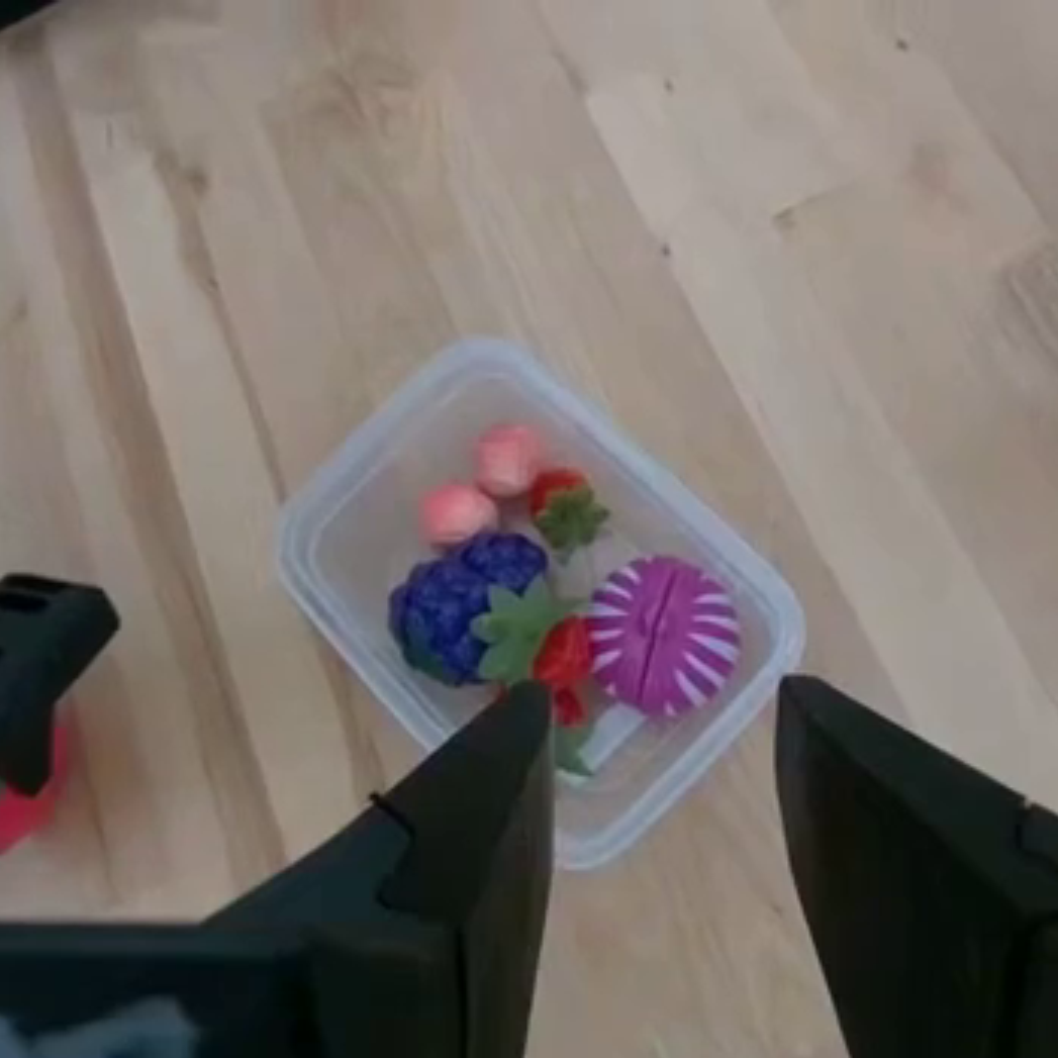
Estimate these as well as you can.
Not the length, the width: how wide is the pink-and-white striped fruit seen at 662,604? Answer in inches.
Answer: 2 inches
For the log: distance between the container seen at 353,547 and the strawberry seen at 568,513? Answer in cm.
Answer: 9 centimetres
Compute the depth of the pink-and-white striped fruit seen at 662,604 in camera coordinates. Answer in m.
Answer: 0.33 metres
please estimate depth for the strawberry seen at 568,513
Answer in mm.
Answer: 375 millimetres
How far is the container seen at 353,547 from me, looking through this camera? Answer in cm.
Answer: 41 centimetres
